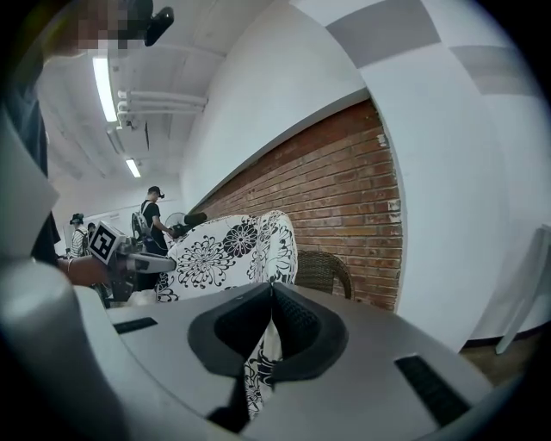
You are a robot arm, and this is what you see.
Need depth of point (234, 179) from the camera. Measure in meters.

1.549 meters.

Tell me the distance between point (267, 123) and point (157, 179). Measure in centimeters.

448.9 centimeters.

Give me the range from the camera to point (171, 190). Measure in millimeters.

3525 millimeters.

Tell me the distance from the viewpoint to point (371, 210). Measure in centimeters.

60.9 centimeters.

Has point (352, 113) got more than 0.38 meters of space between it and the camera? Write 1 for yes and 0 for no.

1

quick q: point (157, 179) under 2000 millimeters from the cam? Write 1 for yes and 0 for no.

0

